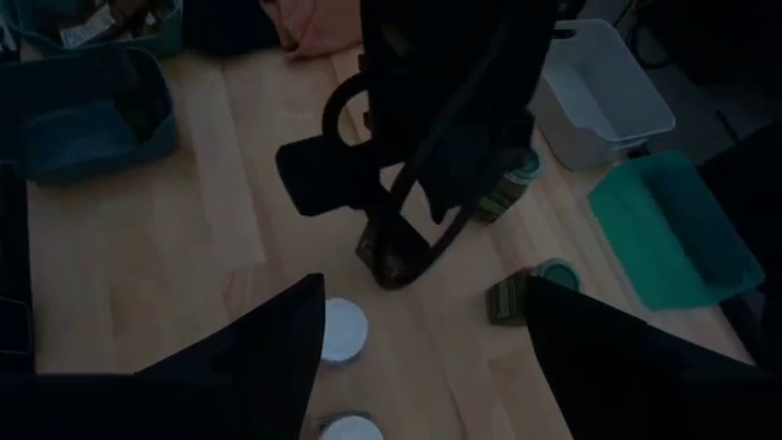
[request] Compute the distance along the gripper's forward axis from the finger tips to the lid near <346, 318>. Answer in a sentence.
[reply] Projected onto the approach axis, the distance from the fingertips to the lid near <346, 318> comes to 15.2 centimeters.
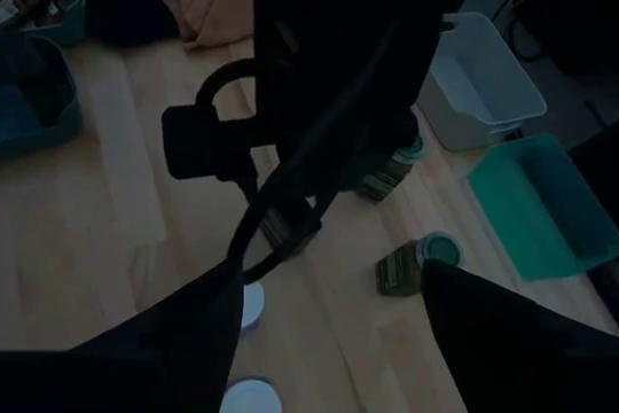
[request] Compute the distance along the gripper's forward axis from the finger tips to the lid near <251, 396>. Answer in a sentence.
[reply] Projected onto the approach axis, the distance from the fingertips to the lid near <251, 396> comes to 10.3 centimeters.
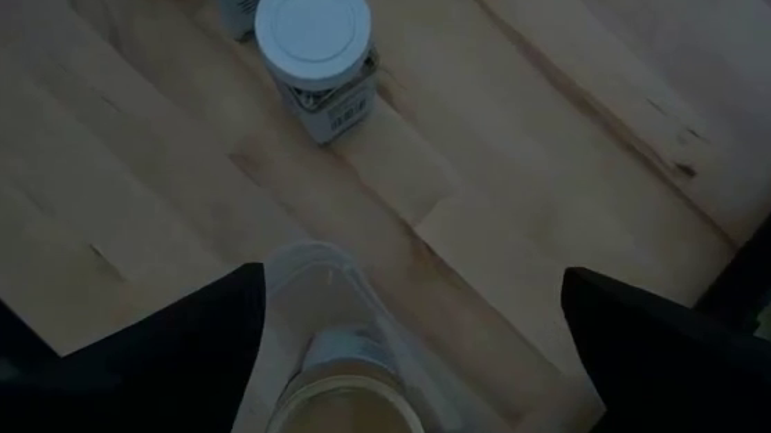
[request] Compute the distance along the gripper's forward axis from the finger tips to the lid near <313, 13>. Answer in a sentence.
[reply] Projected onto the approach axis, the distance from the fingertips to the lid near <313, 13> comes to 9.2 centimeters.
